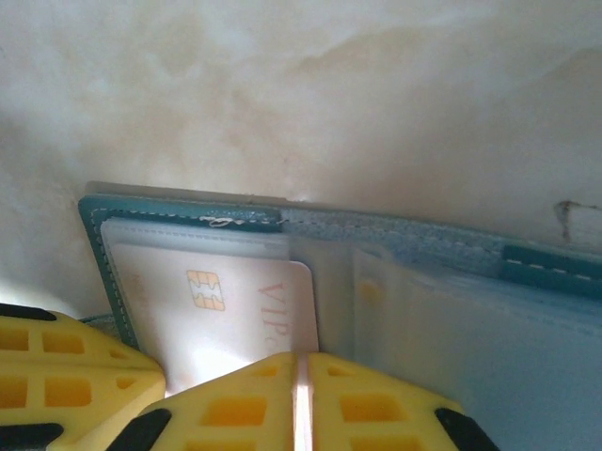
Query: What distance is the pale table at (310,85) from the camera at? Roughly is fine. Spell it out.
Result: sixty-seven millimetres
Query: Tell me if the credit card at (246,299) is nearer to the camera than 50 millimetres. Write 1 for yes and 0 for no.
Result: 0
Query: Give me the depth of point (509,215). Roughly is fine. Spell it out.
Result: sixty-four millimetres
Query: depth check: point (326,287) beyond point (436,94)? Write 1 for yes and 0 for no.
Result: 1
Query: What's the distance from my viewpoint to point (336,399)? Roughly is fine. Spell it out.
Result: sixty-seven millimetres
